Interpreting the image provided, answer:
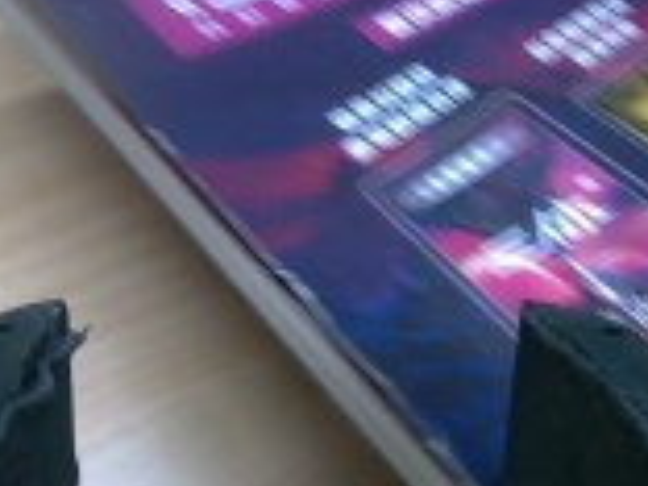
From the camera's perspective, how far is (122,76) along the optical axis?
163 millimetres

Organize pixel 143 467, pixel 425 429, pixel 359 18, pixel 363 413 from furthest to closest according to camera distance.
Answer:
pixel 359 18
pixel 143 467
pixel 363 413
pixel 425 429

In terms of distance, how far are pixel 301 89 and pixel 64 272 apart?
65 millimetres

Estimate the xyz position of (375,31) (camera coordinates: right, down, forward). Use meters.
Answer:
(0.009, -0.041, 0.182)

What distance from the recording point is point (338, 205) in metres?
0.145

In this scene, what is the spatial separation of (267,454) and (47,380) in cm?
8.6

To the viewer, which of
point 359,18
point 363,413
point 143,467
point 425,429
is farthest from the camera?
point 359,18

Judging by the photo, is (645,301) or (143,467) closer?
(645,301)

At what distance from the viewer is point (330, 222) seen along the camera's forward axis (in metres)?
0.142

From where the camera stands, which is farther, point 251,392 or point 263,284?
point 251,392

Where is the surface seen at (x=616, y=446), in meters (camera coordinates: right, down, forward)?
(0.024, 0.017, 0.077)

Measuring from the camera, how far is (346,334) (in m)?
0.127

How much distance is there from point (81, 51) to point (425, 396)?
0.098 metres

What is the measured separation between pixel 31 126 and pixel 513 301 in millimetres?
137

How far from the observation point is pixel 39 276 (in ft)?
0.610

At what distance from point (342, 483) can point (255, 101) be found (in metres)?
0.070

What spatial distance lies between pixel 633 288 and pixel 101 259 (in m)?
0.107

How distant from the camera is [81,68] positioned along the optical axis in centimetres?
17.0

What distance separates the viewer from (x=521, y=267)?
13.9 centimetres

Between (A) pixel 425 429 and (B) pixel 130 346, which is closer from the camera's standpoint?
(A) pixel 425 429

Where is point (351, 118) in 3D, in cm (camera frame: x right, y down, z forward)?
(0.4, -2.1, 16.1)

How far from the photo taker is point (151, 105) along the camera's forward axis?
0.158 m

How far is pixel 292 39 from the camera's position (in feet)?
0.581
